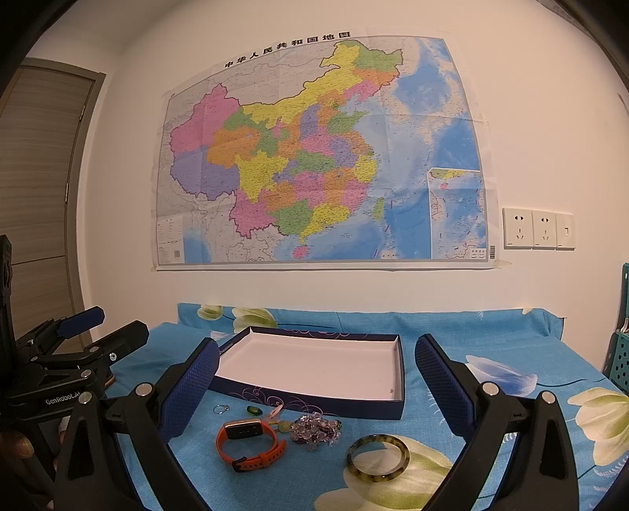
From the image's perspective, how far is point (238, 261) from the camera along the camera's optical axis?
0.569 m

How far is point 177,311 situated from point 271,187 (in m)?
0.449

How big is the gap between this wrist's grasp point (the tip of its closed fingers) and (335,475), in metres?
0.156

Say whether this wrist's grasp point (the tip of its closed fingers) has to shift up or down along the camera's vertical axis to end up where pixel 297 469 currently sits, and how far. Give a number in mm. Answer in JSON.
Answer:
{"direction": "down", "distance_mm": 151}

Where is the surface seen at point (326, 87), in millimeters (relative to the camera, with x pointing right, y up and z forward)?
(24, 437, 448)

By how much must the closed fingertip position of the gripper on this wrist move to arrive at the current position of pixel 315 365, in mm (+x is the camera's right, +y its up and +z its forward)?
(-2, -116, 246)

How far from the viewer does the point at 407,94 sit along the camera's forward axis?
403mm

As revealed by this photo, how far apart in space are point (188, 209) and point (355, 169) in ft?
1.502

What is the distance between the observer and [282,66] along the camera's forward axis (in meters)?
0.462

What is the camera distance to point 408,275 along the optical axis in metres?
0.470

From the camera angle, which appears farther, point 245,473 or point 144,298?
point 144,298

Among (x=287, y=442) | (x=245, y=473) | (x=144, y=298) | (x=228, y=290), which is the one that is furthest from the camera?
(x=144, y=298)

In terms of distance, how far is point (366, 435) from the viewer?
0.215m

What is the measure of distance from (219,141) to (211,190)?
0.450ft

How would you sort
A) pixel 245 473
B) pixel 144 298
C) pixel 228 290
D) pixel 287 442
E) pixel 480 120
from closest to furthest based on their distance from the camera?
pixel 245 473 < pixel 287 442 < pixel 480 120 < pixel 228 290 < pixel 144 298

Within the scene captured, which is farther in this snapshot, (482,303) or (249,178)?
(249,178)

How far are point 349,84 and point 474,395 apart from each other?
0.607 meters

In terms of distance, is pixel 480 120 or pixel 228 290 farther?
pixel 228 290

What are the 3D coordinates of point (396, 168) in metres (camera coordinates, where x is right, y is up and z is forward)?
(0.165, 0.212, 0.441)

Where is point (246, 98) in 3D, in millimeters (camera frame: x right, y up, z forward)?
(-184, 460, 500)

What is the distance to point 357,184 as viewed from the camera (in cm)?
46.7

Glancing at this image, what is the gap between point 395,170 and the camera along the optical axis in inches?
17.43

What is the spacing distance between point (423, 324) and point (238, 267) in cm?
44.3

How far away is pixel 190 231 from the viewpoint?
60.2 cm

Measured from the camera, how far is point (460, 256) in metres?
0.433

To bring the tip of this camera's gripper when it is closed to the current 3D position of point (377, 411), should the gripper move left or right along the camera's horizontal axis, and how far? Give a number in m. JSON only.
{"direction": "right", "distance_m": 0.069}

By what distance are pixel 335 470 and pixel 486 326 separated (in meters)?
0.423
